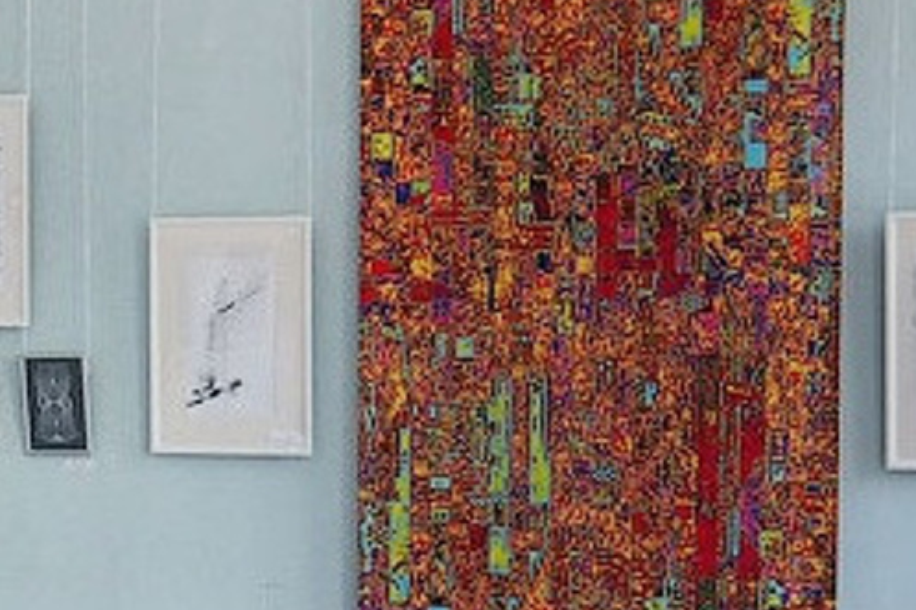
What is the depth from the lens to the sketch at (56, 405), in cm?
949.9
